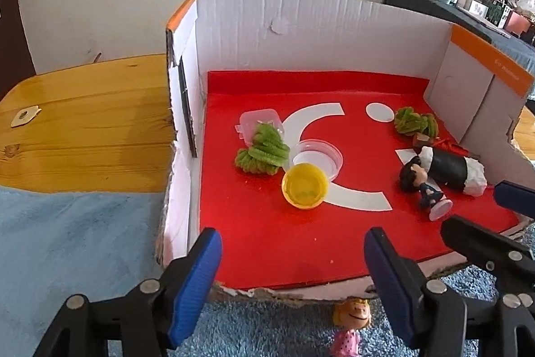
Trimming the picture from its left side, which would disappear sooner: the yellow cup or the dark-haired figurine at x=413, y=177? the yellow cup
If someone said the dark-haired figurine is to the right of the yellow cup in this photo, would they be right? yes
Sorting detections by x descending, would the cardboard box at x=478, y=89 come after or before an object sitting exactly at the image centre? before
